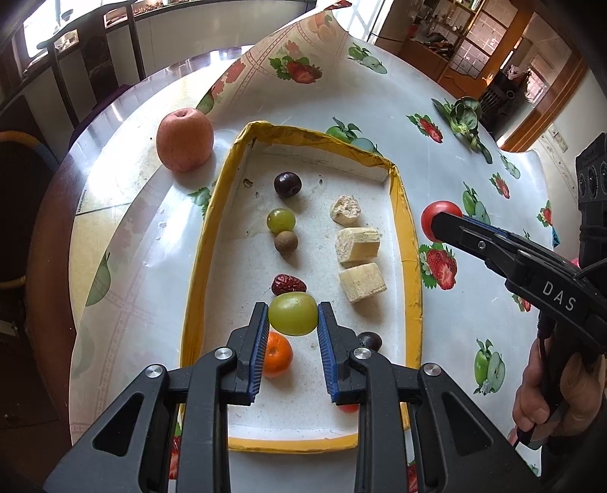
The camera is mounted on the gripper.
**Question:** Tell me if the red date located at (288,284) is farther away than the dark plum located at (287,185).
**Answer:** No

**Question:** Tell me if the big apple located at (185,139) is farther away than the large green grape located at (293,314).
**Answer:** Yes

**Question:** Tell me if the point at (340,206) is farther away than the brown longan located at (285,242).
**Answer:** Yes

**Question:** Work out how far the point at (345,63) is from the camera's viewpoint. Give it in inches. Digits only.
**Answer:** 13.0

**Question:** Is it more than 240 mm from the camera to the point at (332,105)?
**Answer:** Yes

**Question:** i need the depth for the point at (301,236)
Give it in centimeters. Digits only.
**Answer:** 23.2

